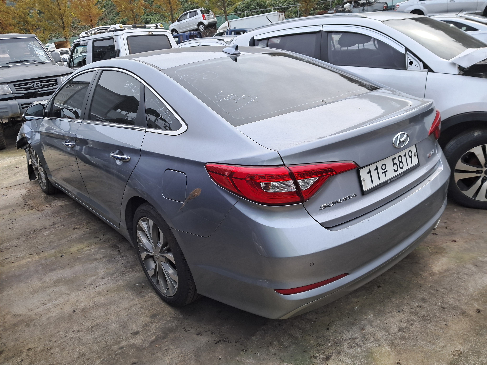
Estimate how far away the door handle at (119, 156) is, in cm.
218.3
